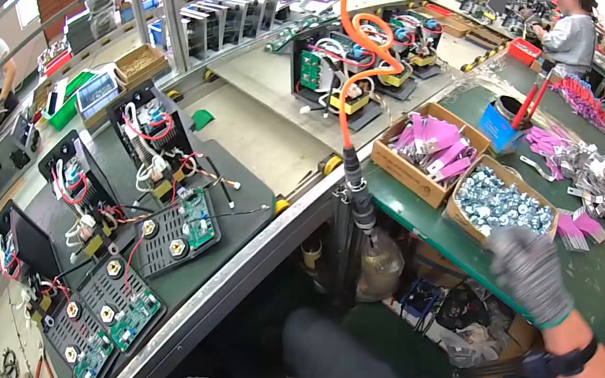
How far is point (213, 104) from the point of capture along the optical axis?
34.23 inches

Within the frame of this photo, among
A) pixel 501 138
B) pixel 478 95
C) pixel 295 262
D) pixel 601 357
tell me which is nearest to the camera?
pixel 601 357

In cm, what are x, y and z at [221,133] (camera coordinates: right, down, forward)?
(-22.8, -15.6, 80.0)

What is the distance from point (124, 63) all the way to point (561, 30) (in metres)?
2.02

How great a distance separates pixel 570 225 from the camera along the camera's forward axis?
448mm

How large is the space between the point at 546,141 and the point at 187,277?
36.17 inches

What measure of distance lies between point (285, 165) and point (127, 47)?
1.29 metres

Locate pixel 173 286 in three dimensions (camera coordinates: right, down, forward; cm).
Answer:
(-22.5, 15.3, 44.7)

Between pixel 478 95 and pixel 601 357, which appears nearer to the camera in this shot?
pixel 601 357

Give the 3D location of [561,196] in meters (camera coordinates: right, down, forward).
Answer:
(0.625, -0.001, 0.521)

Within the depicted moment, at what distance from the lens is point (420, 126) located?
1.820ft

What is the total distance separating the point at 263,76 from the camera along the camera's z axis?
0.80 m

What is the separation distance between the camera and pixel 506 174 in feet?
1.64

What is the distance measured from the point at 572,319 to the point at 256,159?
68.8 centimetres

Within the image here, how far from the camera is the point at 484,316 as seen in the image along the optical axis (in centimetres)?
87.0

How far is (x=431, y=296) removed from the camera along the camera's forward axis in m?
0.97

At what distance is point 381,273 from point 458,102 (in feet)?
1.79

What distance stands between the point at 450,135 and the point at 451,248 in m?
0.23

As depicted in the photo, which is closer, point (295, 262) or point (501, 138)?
point (501, 138)

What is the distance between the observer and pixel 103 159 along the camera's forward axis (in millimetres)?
645

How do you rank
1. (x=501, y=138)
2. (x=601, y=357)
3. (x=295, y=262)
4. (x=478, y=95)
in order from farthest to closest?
(x=295, y=262), (x=478, y=95), (x=501, y=138), (x=601, y=357)

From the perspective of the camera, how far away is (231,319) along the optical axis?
3.698ft

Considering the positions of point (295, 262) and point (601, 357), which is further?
point (295, 262)
